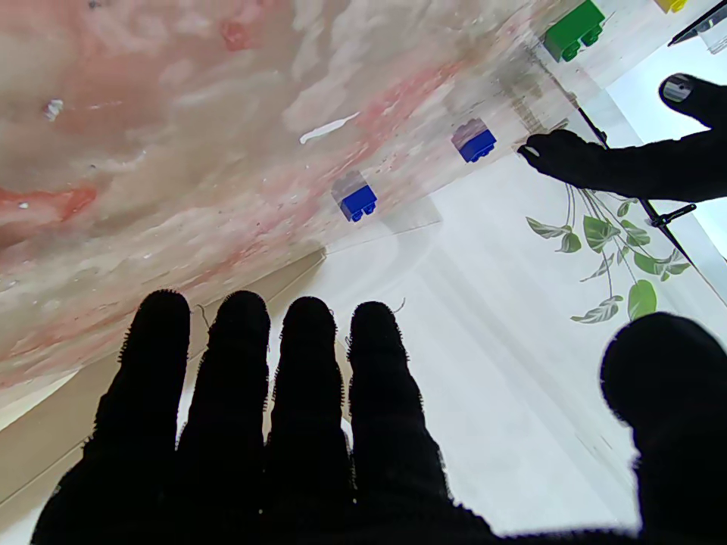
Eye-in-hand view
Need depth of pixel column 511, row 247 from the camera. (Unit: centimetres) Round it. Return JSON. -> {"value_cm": 83}
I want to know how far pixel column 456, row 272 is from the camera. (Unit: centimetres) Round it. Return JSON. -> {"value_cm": 76}
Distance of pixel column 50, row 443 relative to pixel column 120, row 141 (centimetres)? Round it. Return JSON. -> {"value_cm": 38}
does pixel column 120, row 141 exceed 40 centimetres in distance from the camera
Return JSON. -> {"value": false}
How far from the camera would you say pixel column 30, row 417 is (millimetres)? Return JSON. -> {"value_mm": 369}
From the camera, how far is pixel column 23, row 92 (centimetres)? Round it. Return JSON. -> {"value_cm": 10}
